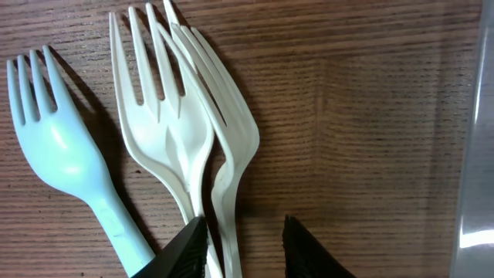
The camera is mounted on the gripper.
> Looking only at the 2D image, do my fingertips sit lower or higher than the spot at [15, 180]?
lower
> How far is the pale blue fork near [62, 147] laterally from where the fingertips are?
6 cm left
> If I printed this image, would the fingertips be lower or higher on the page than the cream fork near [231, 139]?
lower
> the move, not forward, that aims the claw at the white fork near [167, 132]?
3 cm left; 4 cm up
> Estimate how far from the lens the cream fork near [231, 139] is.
approx. 8 cm
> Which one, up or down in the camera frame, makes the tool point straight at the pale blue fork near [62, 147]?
up
